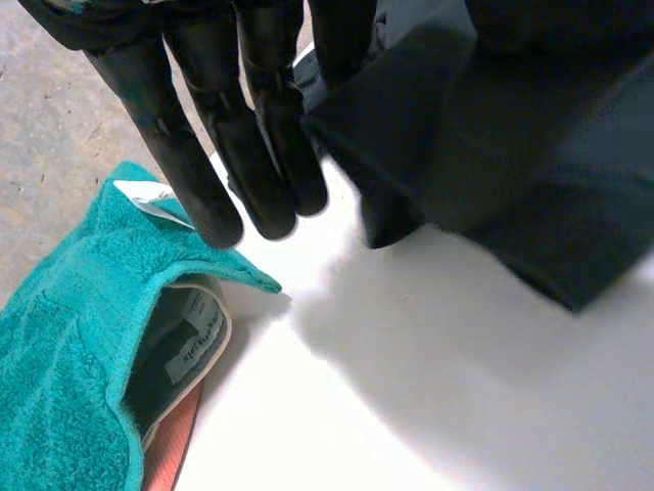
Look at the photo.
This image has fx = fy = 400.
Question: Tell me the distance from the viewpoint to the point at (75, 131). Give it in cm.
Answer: Roughly 56.1 cm

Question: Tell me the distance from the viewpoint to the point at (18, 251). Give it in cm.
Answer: Roughly 55.8 cm

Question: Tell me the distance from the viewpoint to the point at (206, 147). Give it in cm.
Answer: Roughly 64.7 cm

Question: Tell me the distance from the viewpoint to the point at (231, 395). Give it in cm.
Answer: Roughly 18.4 cm

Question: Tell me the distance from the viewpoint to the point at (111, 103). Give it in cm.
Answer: Roughly 57.6 cm

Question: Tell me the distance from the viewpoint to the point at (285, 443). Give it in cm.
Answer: Roughly 15.5 cm

